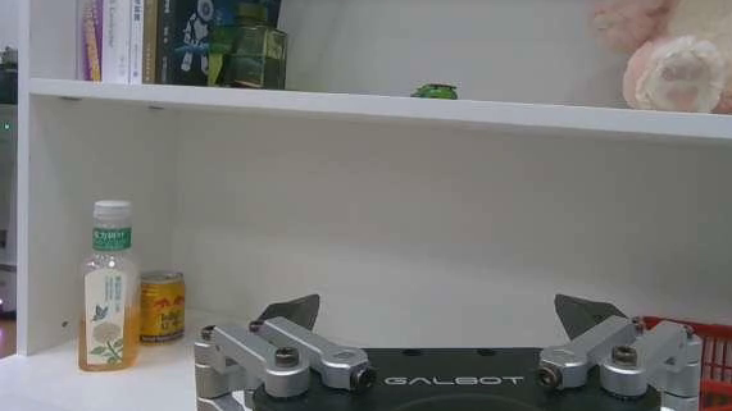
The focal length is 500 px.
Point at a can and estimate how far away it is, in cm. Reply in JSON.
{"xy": [163, 305], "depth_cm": 67.3}
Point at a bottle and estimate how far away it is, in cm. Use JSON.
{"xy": [109, 286], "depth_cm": 59.0}
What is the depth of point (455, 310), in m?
0.697
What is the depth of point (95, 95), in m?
0.561
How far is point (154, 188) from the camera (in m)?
0.787
